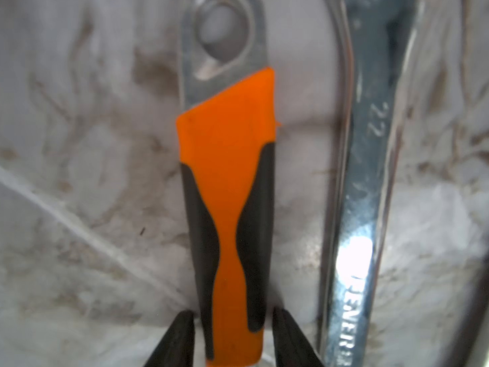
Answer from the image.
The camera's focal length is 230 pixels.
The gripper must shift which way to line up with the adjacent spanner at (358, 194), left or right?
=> right
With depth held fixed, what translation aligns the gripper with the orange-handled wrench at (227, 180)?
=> left 0.002 m, then up 0.063 m
